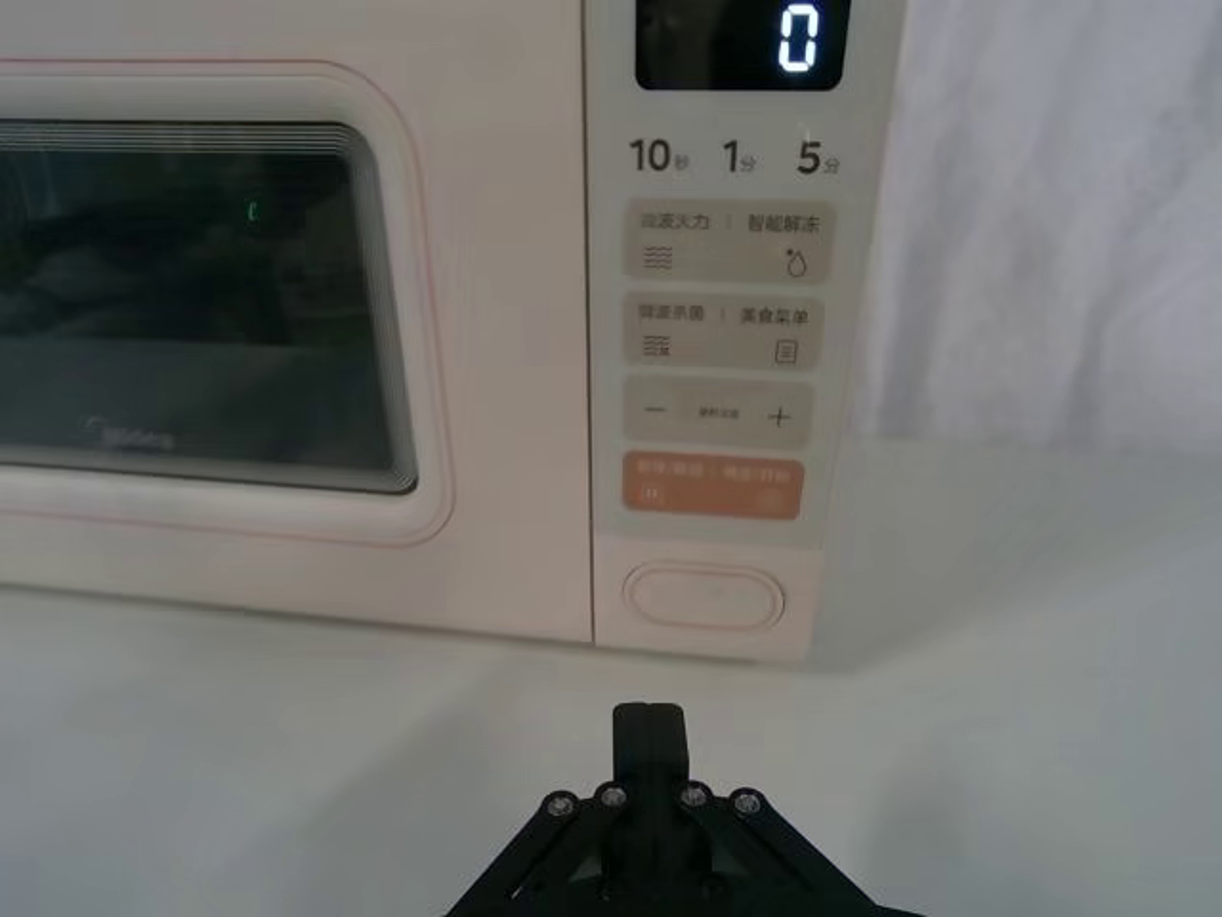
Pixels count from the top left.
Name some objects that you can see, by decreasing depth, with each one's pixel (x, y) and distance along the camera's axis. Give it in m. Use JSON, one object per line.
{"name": "white curtain", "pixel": [1049, 262], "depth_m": 0.480}
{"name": "pink microwave oven", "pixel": [520, 318], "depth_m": 0.229}

